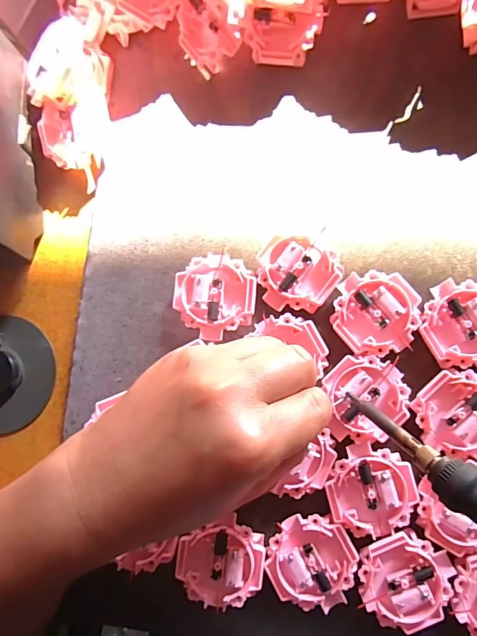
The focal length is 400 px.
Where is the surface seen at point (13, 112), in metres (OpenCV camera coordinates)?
(-0.144, -0.130, 0.306)

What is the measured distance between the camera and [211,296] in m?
0.266

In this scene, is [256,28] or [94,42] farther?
[94,42]

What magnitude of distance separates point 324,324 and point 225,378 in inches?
4.53

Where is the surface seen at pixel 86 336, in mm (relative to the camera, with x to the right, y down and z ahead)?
(-101, 16, 292)

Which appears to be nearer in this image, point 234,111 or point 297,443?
point 297,443

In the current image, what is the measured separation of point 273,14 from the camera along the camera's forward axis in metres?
0.292

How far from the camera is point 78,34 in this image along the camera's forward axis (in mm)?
301

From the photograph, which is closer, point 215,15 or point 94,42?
point 215,15

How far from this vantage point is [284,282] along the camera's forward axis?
0.259 meters

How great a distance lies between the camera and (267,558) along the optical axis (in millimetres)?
225

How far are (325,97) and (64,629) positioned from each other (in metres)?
1.005

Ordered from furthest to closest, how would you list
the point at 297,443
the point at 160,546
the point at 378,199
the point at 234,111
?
the point at 234,111 > the point at 378,199 > the point at 160,546 > the point at 297,443

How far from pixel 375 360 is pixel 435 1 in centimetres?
24.1

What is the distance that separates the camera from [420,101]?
28.2 cm

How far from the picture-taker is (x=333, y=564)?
0.715 feet

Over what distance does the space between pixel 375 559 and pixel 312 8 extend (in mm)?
347

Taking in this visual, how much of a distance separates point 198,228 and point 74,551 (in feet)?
0.678

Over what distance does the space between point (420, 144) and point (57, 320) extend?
278mm

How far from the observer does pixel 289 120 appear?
0.297 m

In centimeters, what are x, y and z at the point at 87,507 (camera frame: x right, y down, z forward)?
(-6.4, 8.2, 17.3)

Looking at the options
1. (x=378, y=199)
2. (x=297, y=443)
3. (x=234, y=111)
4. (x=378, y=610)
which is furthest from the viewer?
(x=234, y=111)

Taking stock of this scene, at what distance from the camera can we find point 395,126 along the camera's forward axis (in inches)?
11.09
